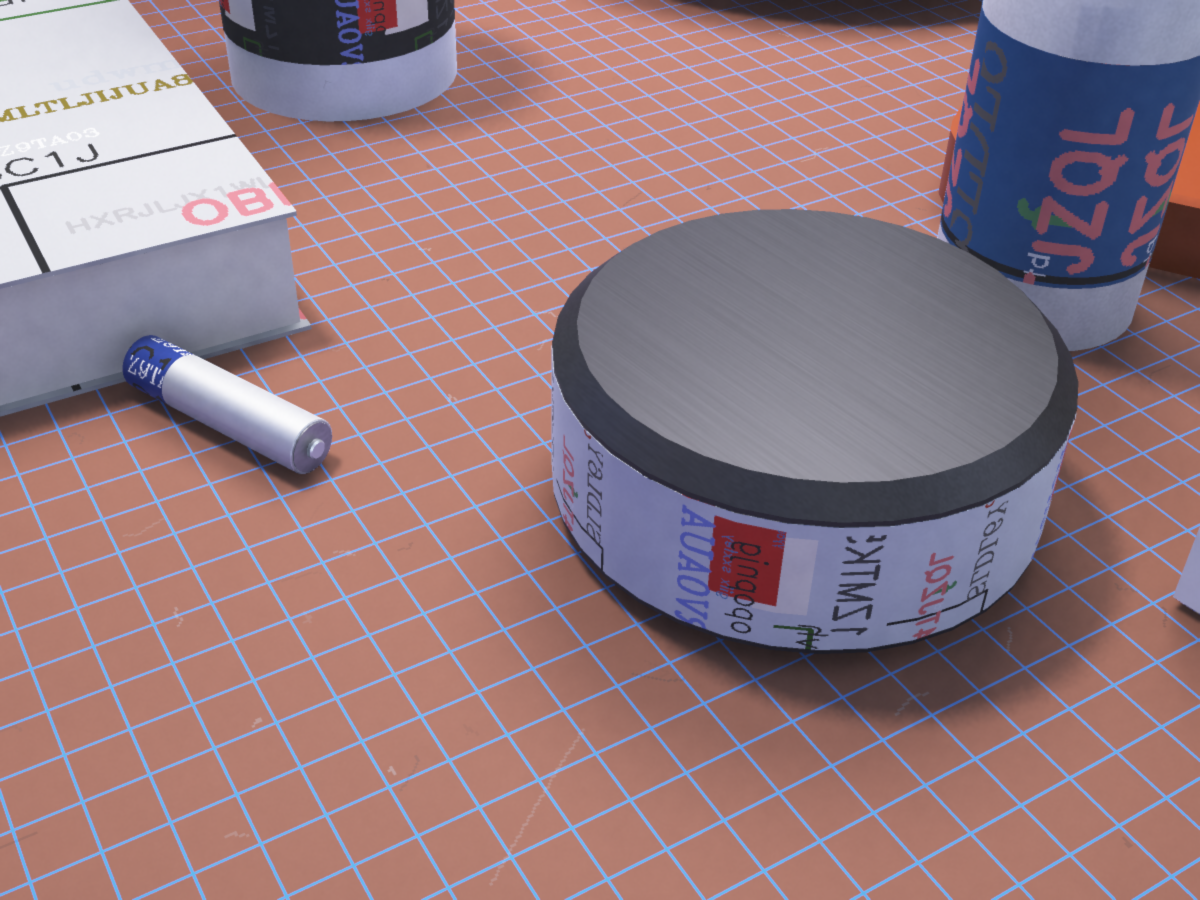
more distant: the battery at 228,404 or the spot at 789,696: the battery at 228,404
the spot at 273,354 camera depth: 28.3 cm
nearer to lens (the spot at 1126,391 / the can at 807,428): the can at 807,428
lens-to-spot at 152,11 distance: 41.3 cm
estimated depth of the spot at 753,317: 23.4 cm
